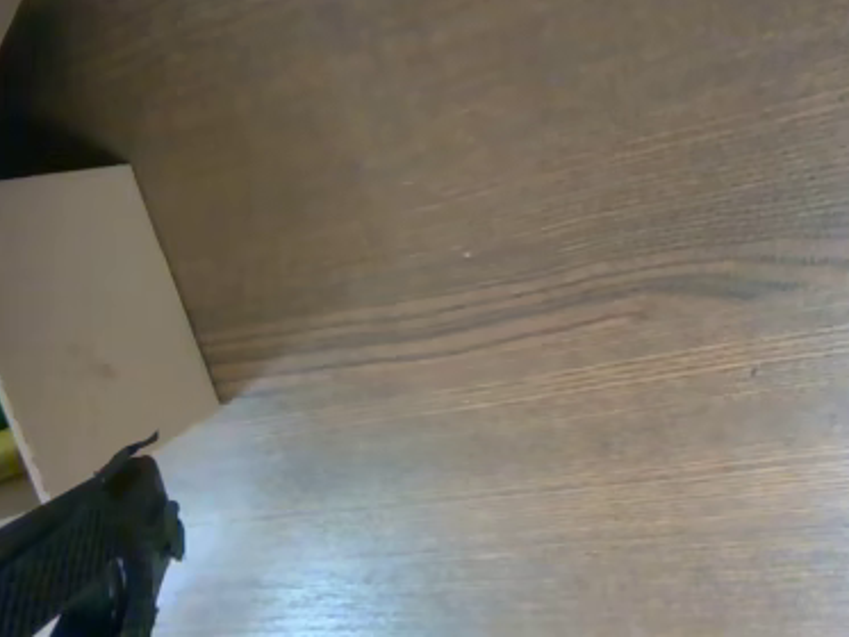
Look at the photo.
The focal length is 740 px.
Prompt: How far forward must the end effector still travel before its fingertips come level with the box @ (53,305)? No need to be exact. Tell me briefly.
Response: Looks like 19 cm.

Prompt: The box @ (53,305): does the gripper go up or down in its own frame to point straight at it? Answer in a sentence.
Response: You'd move down.

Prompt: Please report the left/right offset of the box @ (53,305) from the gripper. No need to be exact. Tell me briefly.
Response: 20 cm left, more or less.

